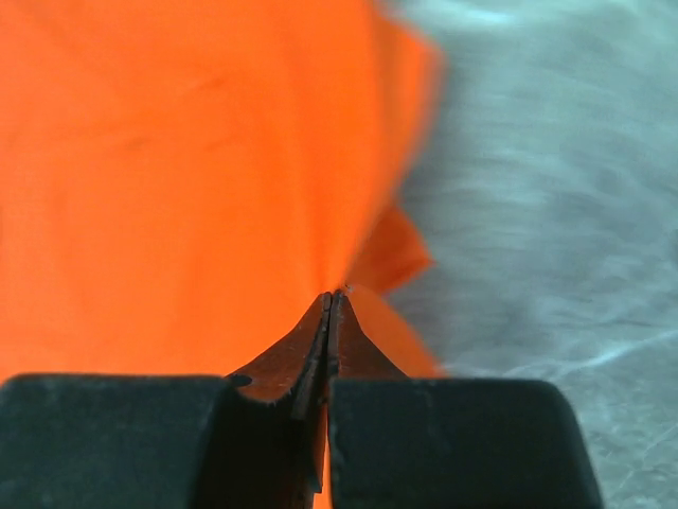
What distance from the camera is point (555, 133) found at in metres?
0.19

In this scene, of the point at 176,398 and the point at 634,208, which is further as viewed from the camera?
the point at 634,208

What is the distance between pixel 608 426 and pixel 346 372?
8.91 inches

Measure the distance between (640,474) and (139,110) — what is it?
1.139 feet

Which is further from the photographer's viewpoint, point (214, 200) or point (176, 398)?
point (214, 200)

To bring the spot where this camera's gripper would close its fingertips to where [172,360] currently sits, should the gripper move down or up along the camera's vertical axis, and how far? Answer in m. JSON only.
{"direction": "down", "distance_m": 0.050}

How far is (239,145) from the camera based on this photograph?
8.53 inches

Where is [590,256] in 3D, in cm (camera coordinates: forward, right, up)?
(20.7, 12.2, -0.2)

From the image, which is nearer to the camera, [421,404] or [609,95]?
[421,404]

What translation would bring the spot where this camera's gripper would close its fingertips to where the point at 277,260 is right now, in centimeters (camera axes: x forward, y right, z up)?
(8.3, -3.4, 1.4)

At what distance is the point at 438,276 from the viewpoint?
0.22m

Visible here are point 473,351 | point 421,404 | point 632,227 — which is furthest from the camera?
point 473,351

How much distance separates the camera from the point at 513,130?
196mm

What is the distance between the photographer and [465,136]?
7.86 inches

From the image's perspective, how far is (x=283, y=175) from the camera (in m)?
0.22

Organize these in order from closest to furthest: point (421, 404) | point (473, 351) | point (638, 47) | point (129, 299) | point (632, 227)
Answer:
1. point (421, 404)
2. point (638, 47)
3. point (632, 227)
4. point (473, 351)
5. point (129, 299)

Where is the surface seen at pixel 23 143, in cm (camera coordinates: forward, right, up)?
(23.6, -18.5, 6.2)

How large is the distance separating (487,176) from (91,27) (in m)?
0.21

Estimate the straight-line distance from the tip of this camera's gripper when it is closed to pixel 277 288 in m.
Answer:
0.09

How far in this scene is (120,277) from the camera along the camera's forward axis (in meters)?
0.25

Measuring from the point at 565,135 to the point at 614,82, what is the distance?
29mm

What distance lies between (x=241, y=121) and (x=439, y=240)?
119 mm

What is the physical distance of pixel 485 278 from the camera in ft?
0.72

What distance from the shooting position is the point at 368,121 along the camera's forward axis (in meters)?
0.20

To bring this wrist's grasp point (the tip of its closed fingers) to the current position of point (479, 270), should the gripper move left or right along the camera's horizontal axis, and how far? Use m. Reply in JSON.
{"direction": "right", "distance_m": 0.075}

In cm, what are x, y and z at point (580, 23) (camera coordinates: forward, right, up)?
(17.9, 10.1, 9.9)

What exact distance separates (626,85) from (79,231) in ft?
0.97
